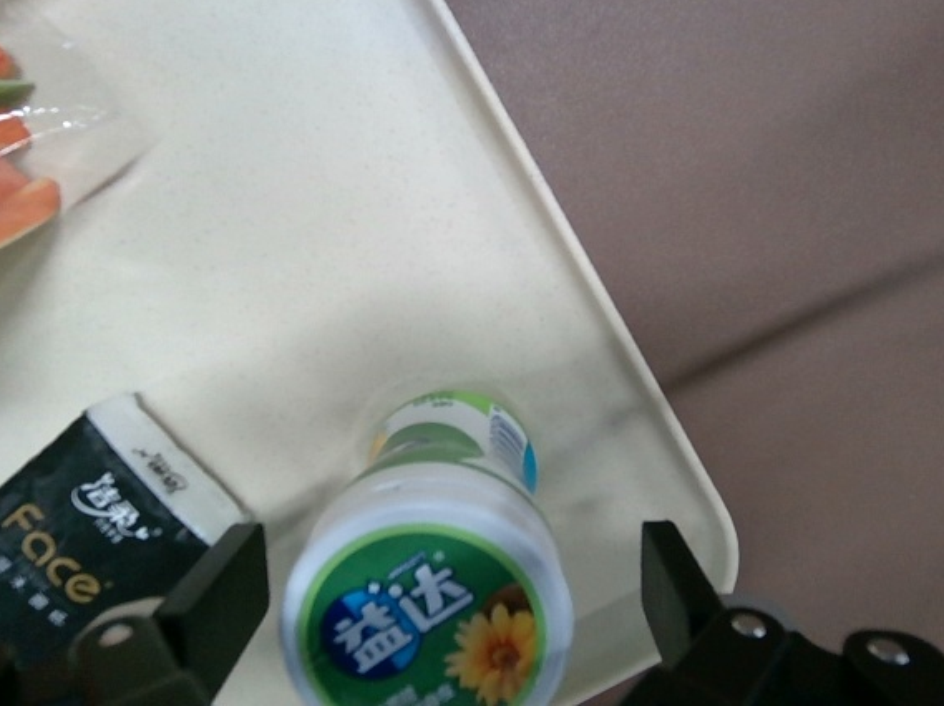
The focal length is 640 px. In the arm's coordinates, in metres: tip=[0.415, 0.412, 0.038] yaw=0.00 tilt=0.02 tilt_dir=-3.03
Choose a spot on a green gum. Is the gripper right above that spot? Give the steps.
Green gum: at (428, 623)
Where the gripper would land: (459, 528)
Error right in the image ≈ -0.002 m
Error up in the image ≈ 0.001 m
Image right, in the arm's axes = (cos(yaw), sin(yaw)) = (cos(0.00), sin(0.00)) = (1.000, 0.000)
Image up, in the arm's axes = (-sin(yaw), cos(yaw)) = (0.000, 1.000)
Move = error right × image right + error up × image up = -0.002 × (1.000, 0.000) + 0.001 × (0.000, 1.000) = (-0.002, 0.001) m
Target = tip + move = (0.415, 0.412) + (-0.002, 0.001) = (0.413, 0.413) m
Length of the move = √((-0.002)² + 0.001²) = 0.002 m
Lined up (within 0.02 m)? 0.002 < 0.02, so yes
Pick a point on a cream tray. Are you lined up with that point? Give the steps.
Cream tray: at (294, 226)
Where the gripper would land: (459, 528)
Error right in the image ≈ -0.050 m
Error up in the image ≈ 0.074 m
Image right, in the arm's axes = (cos(yaw), sin(yaw)) = (cos(0.00), sin(0.00)) = (1.000, 0.000)
Image up, in the arm's axes = (-sin(yaw), cos(yaw)) = (0.000, 1.000)
Move = error right × image right + error up × image up = -0.050 × (1.000, 0.000) + 0.074 × (0.000, 1.000) = (-0.050, 0.074) m
Target = tip + move = (0.415, 0.412) + (-0.050, 0.074) = (0.365, 0.486) m
Length of the move = √((-0.050)² + 0.074²) = 0.089 m
Lined up (within 0.02 m)? 0.089 ≥ 0.02, so no
